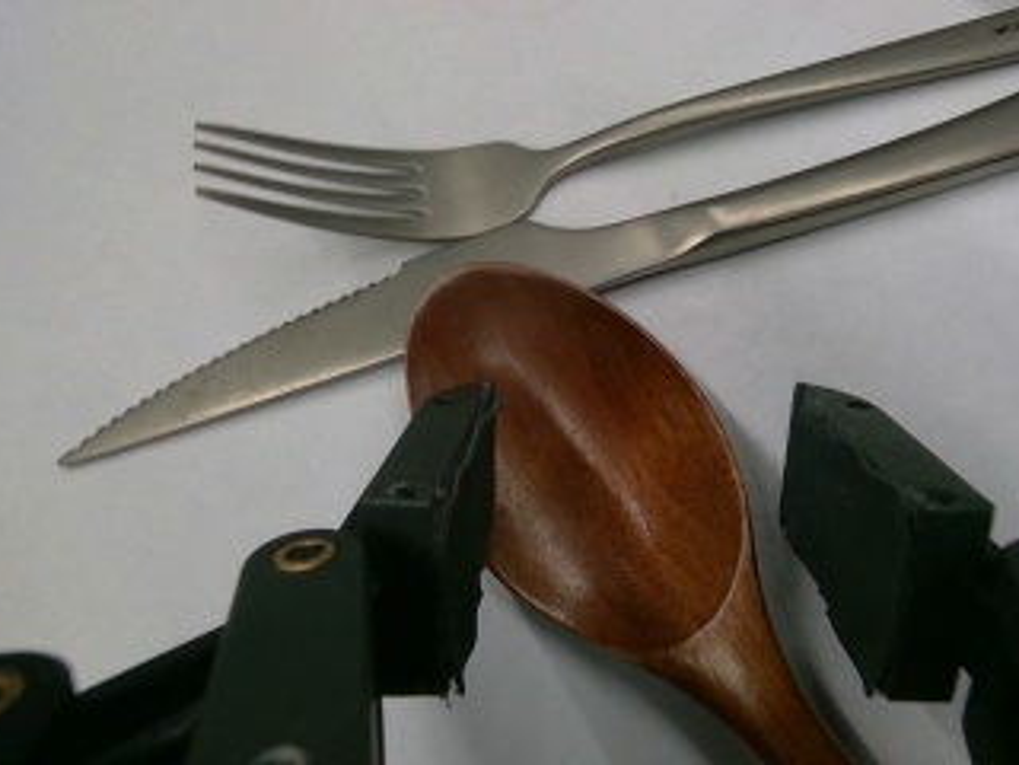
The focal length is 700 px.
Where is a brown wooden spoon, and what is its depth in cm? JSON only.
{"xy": [600, 463], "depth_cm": 9.2}
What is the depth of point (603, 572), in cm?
8.8
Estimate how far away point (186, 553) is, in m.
0.116
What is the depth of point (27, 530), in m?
0.122
